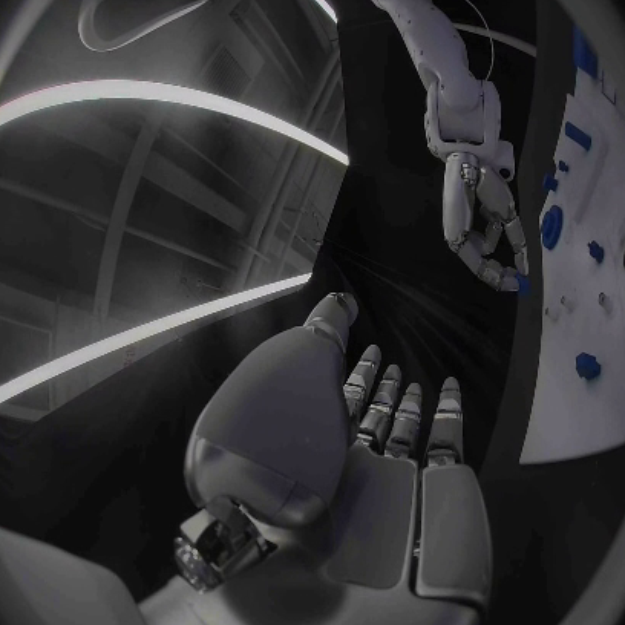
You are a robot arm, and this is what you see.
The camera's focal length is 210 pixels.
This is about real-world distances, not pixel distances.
Q: How far is point (144, 330) away from point (386, 117)?
A: Approximately 197.0 cm.
Q: Could you estimate how far point (144, 330) is from the camera?
A: Approximately 115.3 cm.
Q: Tell me the distance from the viewpoint to point (481, 310).
A: Approximately 82.0 cm.
Q: ok so point (446, 331) and point (199, 221), which one is further away from the camera in this shot
A: Point (199, 221).
Q: Tell me how far into the scene point (193, 202) sits, measured from the camera.
A: Approximately 186.8 cm.
